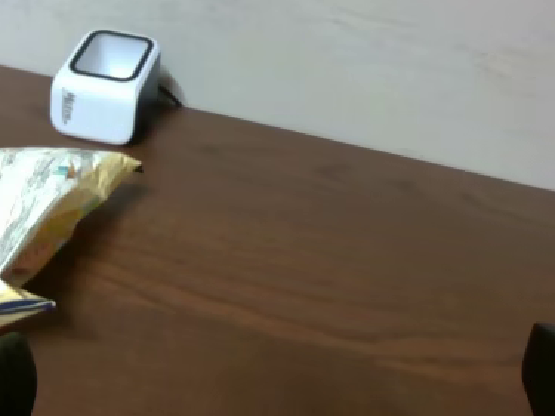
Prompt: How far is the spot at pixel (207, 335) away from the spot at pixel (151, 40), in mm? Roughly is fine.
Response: Around 364 millimeters.

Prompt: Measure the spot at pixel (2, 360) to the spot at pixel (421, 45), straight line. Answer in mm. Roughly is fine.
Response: Around 557 millimeters.

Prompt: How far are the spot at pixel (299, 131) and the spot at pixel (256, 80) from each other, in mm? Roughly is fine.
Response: Around 85 millimeters.

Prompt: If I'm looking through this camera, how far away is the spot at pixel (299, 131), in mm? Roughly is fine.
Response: Around 624 millimeters.

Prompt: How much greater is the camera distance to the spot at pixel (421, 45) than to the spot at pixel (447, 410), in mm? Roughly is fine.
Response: Around 250 millimeters.

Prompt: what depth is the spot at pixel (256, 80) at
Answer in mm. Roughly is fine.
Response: Around 597 millimeters.

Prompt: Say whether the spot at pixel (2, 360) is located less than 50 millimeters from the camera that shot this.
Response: No.

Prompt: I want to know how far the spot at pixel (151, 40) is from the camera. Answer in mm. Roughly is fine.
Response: Around 536 millimeters.

